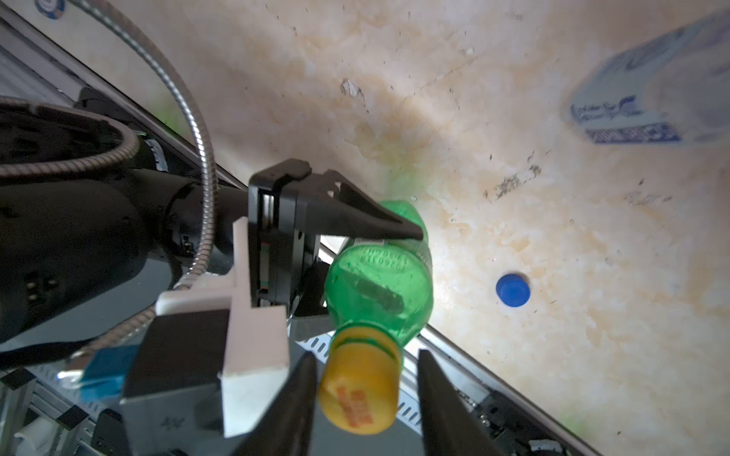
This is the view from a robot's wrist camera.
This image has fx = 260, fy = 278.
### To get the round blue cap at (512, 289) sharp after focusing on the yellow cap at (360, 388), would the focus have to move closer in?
No

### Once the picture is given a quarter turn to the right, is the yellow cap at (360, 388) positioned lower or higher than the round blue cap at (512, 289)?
Higher

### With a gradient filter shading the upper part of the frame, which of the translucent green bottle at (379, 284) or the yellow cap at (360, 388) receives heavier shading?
The translucent green bottle

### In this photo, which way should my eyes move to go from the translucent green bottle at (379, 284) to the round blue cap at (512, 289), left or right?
Right

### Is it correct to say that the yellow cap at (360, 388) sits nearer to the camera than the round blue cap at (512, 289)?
Yes

